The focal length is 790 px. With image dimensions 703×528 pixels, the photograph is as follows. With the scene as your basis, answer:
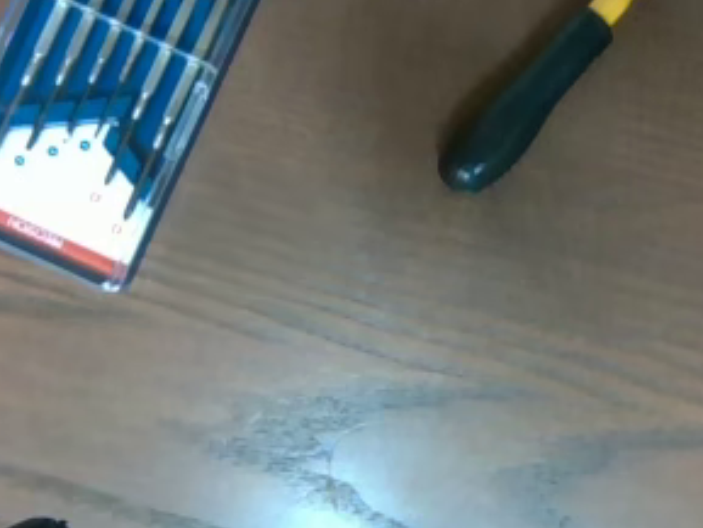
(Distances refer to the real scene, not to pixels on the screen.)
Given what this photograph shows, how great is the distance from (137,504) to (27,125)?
139mm

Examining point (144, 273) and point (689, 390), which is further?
point (144, 273)

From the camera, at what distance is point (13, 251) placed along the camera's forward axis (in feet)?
0.937

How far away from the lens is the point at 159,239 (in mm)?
295

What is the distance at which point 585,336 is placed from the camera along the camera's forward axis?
0.277m

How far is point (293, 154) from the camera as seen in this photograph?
28.9cm

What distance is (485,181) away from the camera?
0.881 feet

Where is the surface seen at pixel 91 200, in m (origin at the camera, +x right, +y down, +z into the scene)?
(-0.089, -0.022, 0.293)

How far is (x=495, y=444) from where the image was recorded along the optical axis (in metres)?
0.281

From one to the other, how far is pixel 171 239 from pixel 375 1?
11.2 cm

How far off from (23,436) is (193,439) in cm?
6.1

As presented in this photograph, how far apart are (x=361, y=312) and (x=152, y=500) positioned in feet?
0.333

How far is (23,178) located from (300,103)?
0.329ft

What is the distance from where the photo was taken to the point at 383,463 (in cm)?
28.6

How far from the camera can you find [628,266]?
276mm

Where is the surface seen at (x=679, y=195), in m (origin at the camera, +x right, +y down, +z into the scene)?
(0.119, -0.025, 0.274)

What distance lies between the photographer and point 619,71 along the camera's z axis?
0.276m

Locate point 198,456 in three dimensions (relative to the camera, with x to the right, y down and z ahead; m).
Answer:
(-0.054, 0.069, 0.293)

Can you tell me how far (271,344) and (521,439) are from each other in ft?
0.317

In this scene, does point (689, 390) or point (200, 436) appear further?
point (200, 436)
